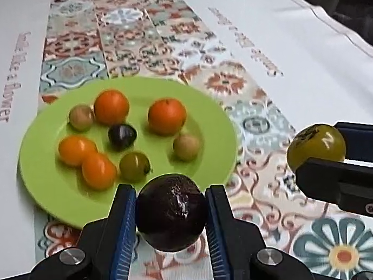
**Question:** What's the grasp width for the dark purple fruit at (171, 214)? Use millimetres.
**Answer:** Around 26 millimetres, I'd say.

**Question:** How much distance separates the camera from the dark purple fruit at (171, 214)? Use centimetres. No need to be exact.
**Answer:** It's about 11 centimetres away.

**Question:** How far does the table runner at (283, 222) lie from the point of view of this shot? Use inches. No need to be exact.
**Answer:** 11 inches.

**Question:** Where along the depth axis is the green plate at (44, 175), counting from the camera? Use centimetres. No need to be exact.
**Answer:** About 29 centimetres from the camera.

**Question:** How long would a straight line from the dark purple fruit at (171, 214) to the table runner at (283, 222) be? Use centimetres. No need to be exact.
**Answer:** Roughly 20 centimetres.

